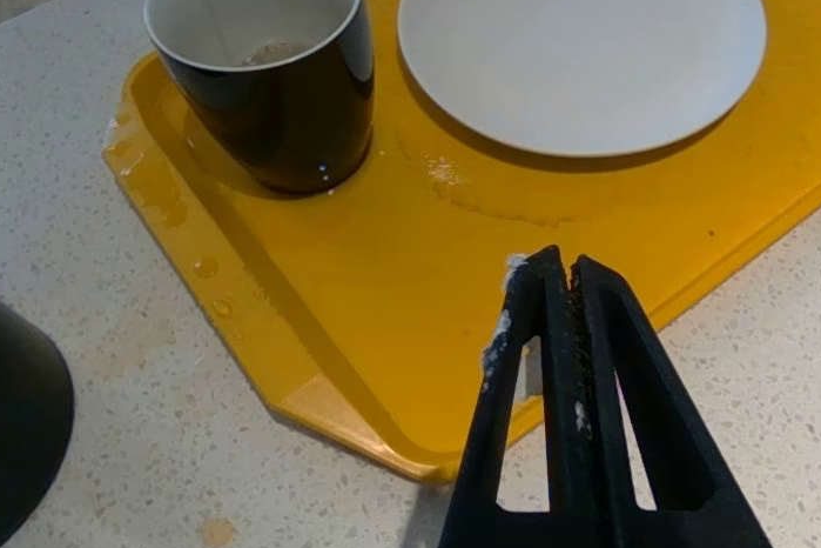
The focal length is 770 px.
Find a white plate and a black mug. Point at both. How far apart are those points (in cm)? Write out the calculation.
White plate: pixel (581, 21), depth ≈ 43.6 cm
Black mug: pixel (257, 21), depth ≈ 36.3 cm
Gap in the image plane ≈ 16.4 cm
Depth gap = 43.6 - 36.3 = 7.3 cm
Distance = √(gap in the image plane² + depth gap²) = √(16.4² + 7.3²) = 18.0 cm
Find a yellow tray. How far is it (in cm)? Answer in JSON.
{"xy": [341, 280], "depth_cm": 36.5}
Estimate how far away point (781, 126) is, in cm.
41.0
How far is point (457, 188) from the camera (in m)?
0.391
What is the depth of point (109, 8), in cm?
46.3
